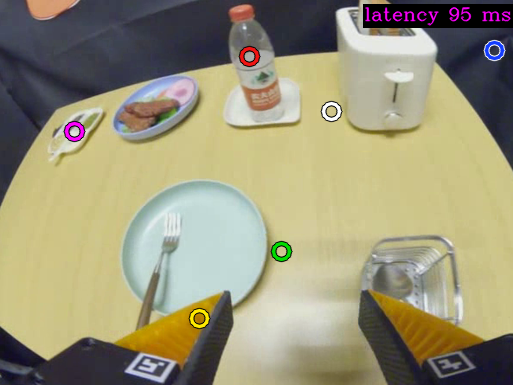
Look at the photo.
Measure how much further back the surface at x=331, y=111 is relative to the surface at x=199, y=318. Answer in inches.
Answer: ~13.1 inches
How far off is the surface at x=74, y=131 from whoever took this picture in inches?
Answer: ~23.1 inches
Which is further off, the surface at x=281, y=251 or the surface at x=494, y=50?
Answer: The surface at x=494, y=50
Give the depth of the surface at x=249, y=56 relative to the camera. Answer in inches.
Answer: ~13.6 inches
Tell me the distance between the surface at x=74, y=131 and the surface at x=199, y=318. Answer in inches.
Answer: ~27.1 inches
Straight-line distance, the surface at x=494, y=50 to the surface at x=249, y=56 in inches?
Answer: ~31.9 inches
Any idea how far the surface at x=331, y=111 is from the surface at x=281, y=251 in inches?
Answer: ~11.3 inches
